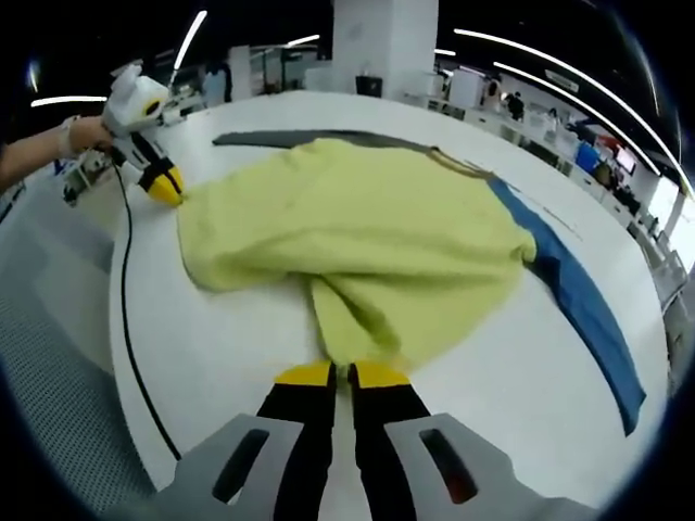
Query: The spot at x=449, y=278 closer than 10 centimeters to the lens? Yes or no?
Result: no
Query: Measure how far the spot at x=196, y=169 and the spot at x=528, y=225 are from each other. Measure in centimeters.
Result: 51.2 centimeters
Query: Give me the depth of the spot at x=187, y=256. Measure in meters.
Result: 0.168 meters
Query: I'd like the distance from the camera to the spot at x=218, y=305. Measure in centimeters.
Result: 14.1 centimeters
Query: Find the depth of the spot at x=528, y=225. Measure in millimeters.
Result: 228 millimeters
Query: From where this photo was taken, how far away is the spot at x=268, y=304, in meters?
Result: 0.145 meters
